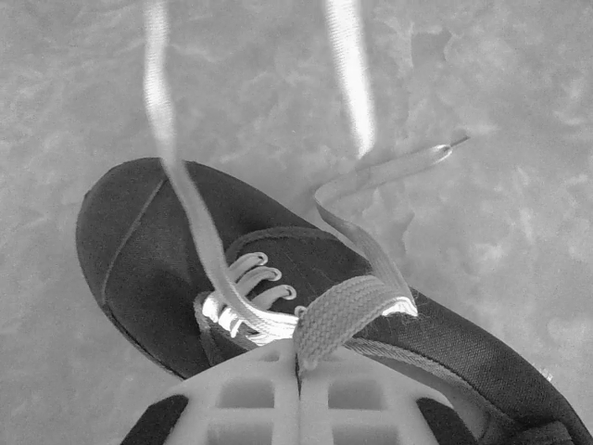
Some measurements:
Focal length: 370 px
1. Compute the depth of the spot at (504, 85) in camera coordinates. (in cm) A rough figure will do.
26 centimetres
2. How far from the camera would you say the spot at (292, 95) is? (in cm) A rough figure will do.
26 centimetres
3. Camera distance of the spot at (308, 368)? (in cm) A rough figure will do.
7 centimetres
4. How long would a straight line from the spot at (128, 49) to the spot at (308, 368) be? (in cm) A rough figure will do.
30 centimetres
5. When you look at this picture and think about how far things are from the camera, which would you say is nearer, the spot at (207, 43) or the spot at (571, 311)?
the spot at (571, 311)
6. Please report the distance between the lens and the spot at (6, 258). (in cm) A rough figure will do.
22 centimetres
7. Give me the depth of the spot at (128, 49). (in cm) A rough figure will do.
28 centimetres
